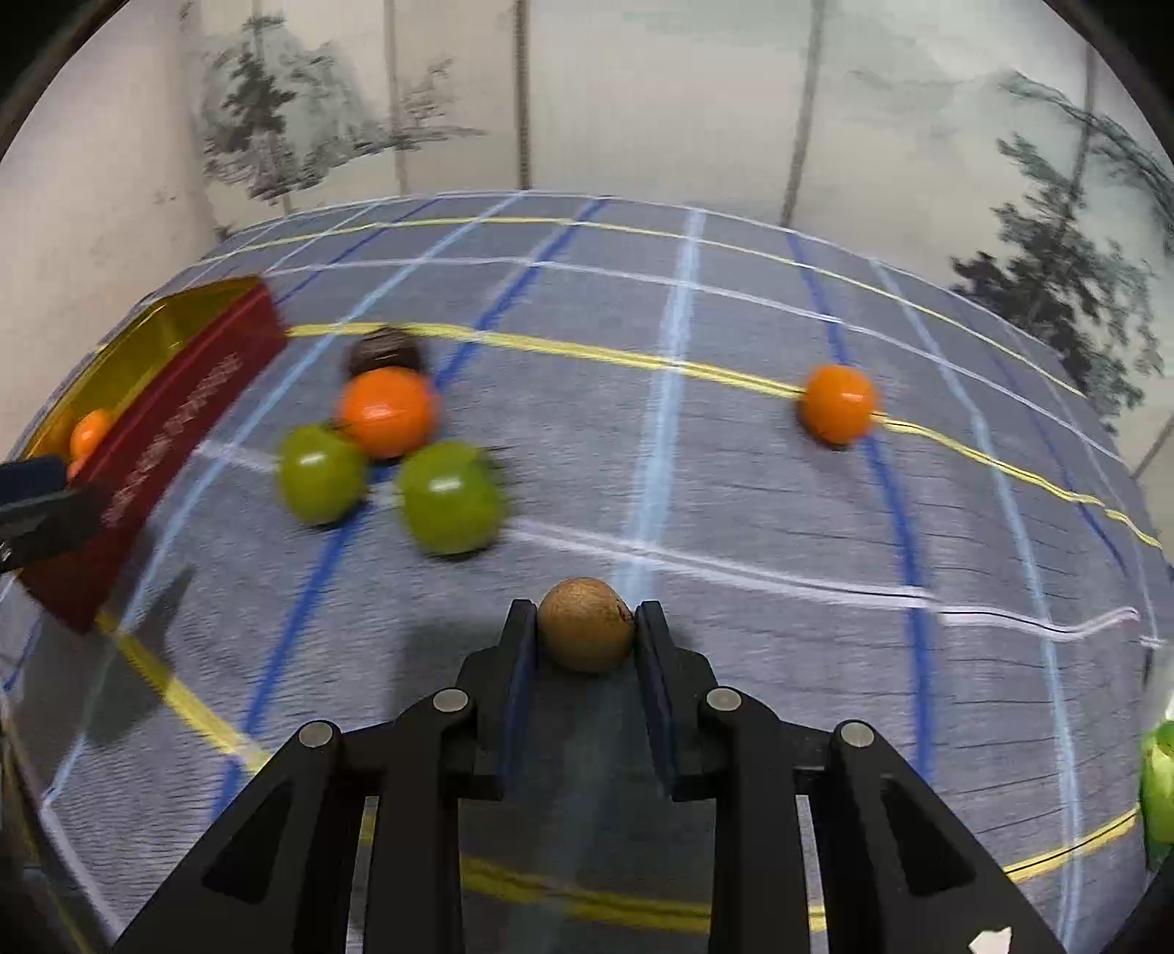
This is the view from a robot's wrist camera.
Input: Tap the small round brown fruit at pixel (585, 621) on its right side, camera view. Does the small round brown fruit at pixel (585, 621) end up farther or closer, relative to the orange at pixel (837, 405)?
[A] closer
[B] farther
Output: [B]
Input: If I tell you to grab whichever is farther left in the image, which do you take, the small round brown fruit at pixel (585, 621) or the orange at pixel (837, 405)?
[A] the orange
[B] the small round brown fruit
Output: [B]
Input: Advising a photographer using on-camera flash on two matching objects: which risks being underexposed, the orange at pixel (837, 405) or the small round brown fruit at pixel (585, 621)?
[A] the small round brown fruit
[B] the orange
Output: [B]
